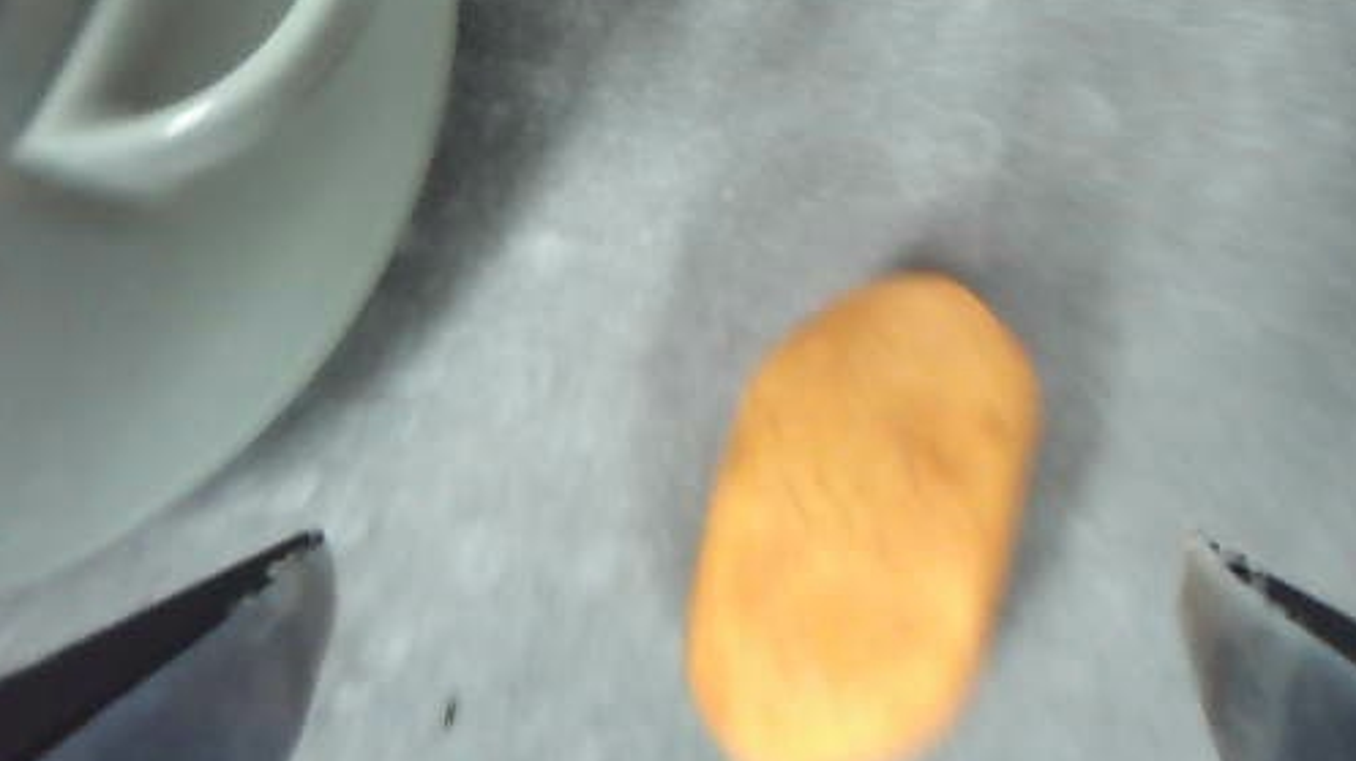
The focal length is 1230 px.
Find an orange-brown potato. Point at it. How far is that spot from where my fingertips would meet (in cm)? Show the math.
Where the fingertips would meet: at (781, 566), depth ≈ 13.4 cm
Orange-brown potato: at (874, 475), depth ≈ 20.2 cm
Forward = object depth - fingertip depth = 20.2 - 13.4 = 6.8 cm
Right of the fingertips ≈ 1.5 cm
Down from the fingertips ≈ -0.2 cm
Total distance = sqrt(forward^2 + right^2 + down^2) = sqrt(6.8^2 + 1.5^2 + (-0.2)^2) = 7.0 cm
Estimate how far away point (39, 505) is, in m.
0.210
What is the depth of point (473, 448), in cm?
26.8
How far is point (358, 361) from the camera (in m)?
0.274
